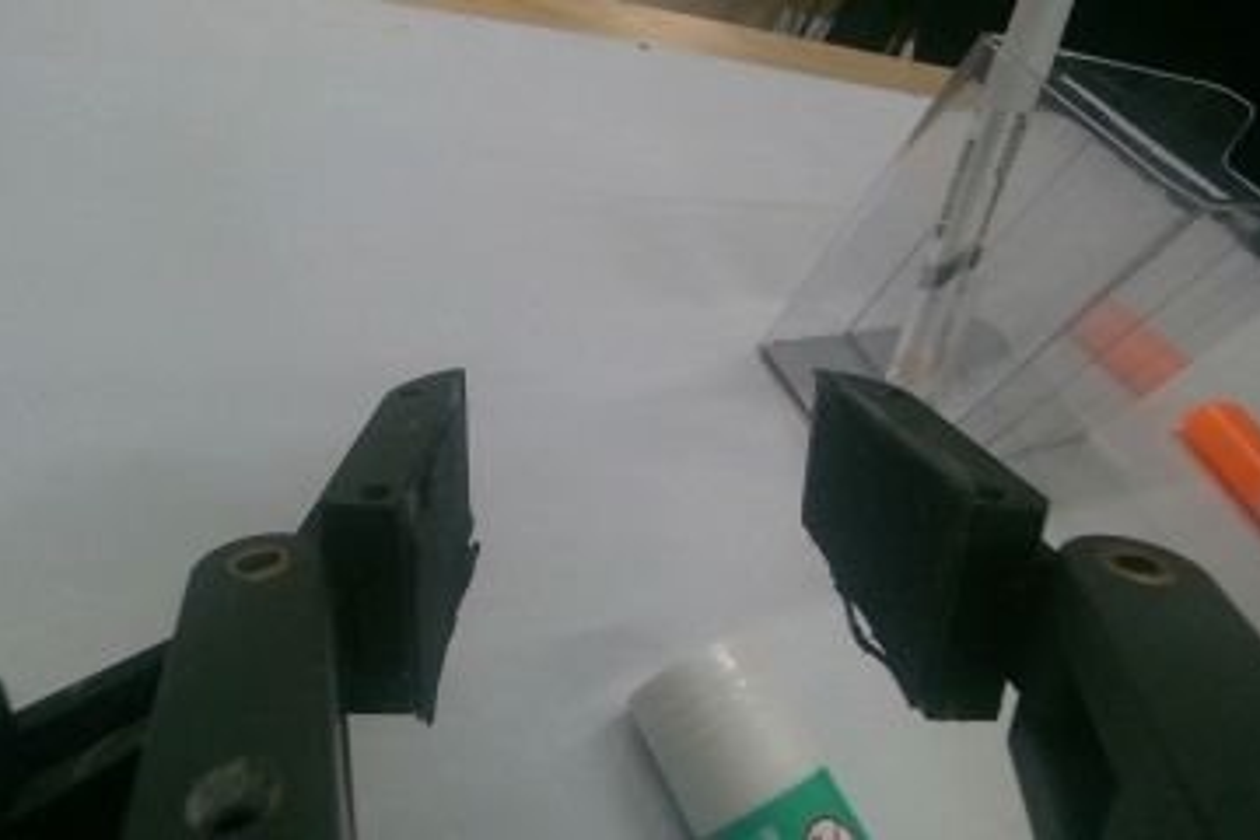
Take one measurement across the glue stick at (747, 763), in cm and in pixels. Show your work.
True size ≈ 2.4 cm
Edge pixels: (680, 801), (805, 731)
Apparent size = √((805 − 680)² + (801 − 731)²) = 143 px
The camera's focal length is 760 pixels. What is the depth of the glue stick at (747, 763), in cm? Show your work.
Depth = focal length × true size / apparent size = 760 × 2.4 / 143 = 12.8 cm
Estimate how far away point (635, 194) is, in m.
0.277
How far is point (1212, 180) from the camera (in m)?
0.231
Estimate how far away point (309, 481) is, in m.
0.157
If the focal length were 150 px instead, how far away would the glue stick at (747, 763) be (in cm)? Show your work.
Depth = focal length × true size / apparent size = 150 × 2.4 / 143 = 2.5 cm
